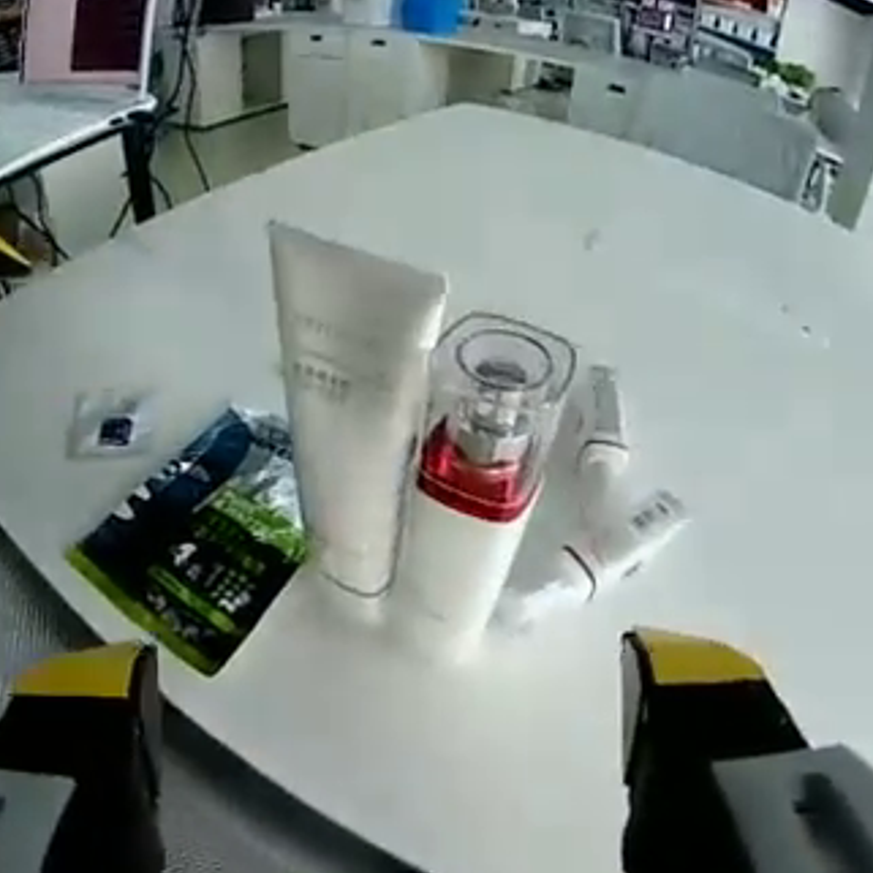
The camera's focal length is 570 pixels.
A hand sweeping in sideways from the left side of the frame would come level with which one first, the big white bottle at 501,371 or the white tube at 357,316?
the white tube

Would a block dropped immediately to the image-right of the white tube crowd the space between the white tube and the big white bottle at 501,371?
yes

